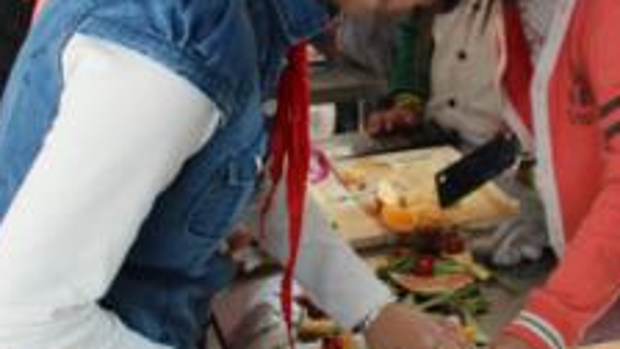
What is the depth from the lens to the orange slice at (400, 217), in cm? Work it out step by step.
Edges: (378, 217), (418, 217)
Real size across the line of sight ≈ 5.2 cm
Apparent size = 418 - 378 = 40 px
Focal length ≈ 1070 px
Depth = focal length × real size / apparent size = 1070 × 5.2 / 40 = 139.1 cm
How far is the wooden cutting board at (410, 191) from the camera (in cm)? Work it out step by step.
Edges: (327, 213), (500, 187)
Real size across the line of sight ≈ 24.7 cm
Apparent size = √((500 - 327)² + (213 - 187)²) = 175 px
Depth = focal length × real size / apparent size = 1070 × 24.7 / 175 = 151.0 cm
